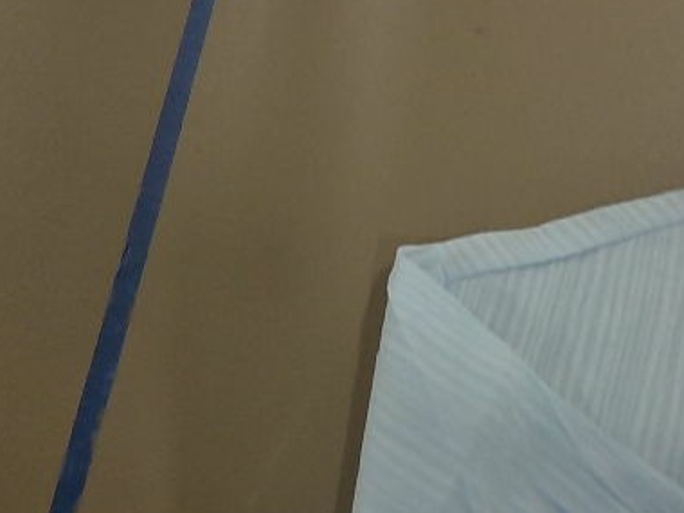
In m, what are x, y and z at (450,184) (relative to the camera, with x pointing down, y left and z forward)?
(-0.029, -0.044, 0.340)

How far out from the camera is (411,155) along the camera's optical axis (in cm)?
34.4

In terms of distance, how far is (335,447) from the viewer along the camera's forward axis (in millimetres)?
310

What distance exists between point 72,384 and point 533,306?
6.98 inches

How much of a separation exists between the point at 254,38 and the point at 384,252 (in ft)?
0.36

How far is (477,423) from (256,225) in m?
0.12

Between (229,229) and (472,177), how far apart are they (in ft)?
0.33

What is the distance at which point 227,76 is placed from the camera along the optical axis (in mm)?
358

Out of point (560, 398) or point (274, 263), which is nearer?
point (560, 398)

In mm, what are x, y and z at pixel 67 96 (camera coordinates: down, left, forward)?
(-66, 113, 357)

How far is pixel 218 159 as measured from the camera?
1.137 ft

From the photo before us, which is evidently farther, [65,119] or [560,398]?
[65,119]

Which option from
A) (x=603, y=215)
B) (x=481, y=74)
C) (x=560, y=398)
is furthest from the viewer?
(x=481, y=74)

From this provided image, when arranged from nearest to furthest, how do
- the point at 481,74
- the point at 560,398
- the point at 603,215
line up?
the point at 560,398 → the point at 603,215 → the point at 481,74

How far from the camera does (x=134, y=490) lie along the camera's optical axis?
0.31m

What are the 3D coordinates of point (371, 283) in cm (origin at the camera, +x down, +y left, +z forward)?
(1.1, -1.2, 32.9)

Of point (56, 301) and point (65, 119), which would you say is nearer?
point (56, 301)

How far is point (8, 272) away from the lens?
33.5 cm

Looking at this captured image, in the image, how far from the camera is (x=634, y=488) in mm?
300

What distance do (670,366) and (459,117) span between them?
131mm

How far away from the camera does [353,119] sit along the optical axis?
1.147 ft

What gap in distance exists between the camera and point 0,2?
1.221 ft

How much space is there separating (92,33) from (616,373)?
25.8 cm
